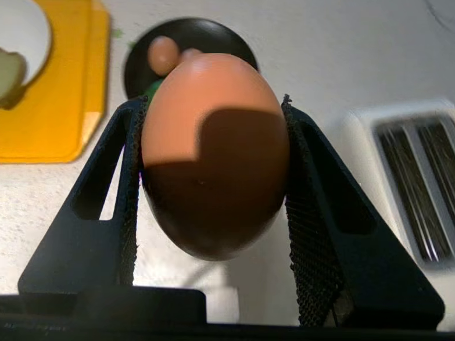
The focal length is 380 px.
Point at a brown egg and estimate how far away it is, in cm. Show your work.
Position in the image: (214, 135)
Opposite edges: (142, 156), (288, 156)
Size in the image = 288 - 142 = 146 px
Physical size ~ 3.7 cm
Depth = focal length * physical size / size in the image = 380 * 3.7 / 146 = 9.6 cm
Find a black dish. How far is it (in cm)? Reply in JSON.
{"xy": [199, 33], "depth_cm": 57.7}
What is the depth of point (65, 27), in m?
0.588
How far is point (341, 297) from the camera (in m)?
0.068
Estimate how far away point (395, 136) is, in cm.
38.0
